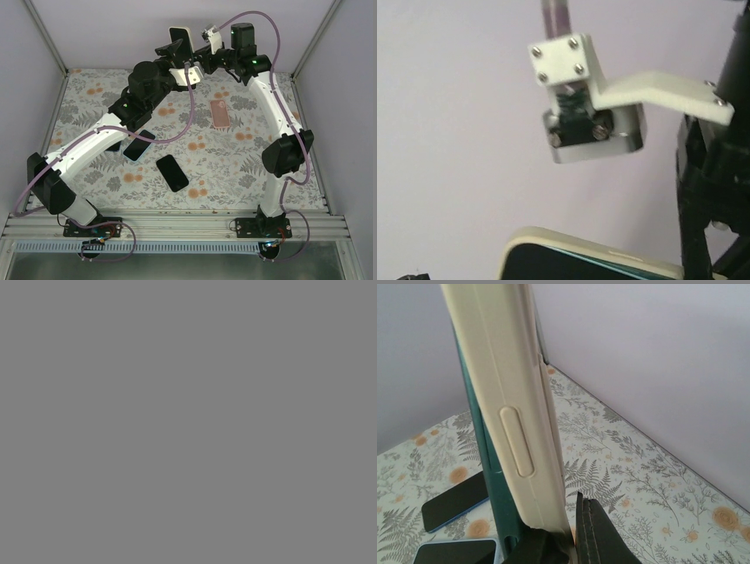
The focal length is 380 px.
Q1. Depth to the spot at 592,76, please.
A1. Somewhere near 14.5 centimetres.

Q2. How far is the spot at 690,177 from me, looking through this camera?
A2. It's 14.1 centimetres away.

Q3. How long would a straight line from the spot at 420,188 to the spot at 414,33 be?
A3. It comes to 19.7 centimetres.

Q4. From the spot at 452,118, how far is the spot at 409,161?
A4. I get 7.4 centimetres.

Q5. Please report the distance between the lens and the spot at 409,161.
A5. Depth: 48.5 centimetres.

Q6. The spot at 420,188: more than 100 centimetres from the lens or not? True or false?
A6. false

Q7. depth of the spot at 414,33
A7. 50.7 centimetres or so.

